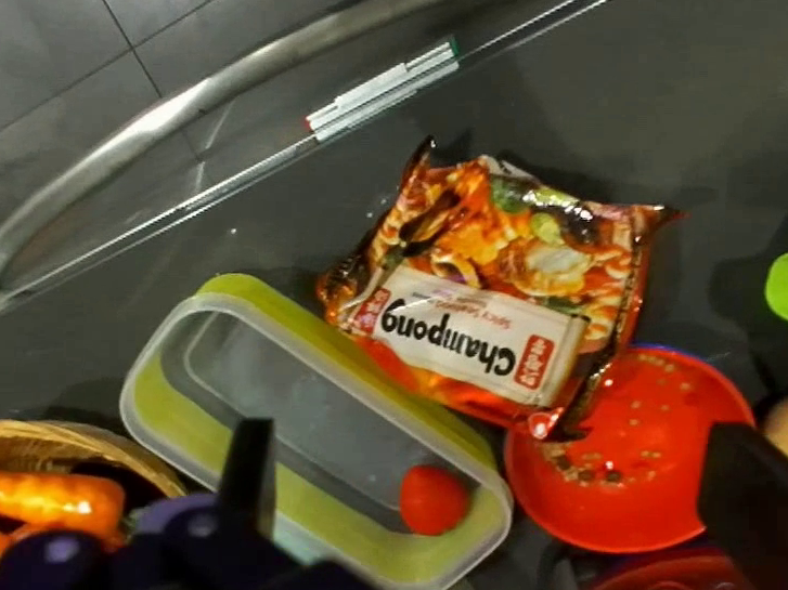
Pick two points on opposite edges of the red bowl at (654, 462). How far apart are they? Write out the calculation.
Real size ~ 13.6 cm
Edge pixels: (538, 524), (739, 392)
Size in the image = sqrt((739 - 538)**2 + (524 - 392)**2) = 240 px
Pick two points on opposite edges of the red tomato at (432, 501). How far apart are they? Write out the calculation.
Real size ~ 4.4 cm
Edge pixels: (401, 491), (468, 513)
Size in the image = sqrt((468 - 401)**2 + (513 - 491)**2) = 71 px
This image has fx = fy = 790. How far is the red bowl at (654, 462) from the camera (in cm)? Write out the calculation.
Depth = focal length * real size / size in the image = 790 * 13.6 / 240 = 44.8 cm
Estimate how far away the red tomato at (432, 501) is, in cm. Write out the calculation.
Depth = focal length * real size / size in the image = 790 * 4.4 / 71 = 49.0 cm
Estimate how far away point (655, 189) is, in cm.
44.2
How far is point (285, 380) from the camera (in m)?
0.518
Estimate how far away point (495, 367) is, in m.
0.419
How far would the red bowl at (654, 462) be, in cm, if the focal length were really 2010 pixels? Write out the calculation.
Depth = focal length * real size / size in the image = 2010 * 13.6 / 240 = 113.9 cm
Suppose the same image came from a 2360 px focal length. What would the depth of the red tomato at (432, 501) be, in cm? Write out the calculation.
Depth = focal length * real size / size in the image = 2360 * 4.4 / 71 = 146.3 cm
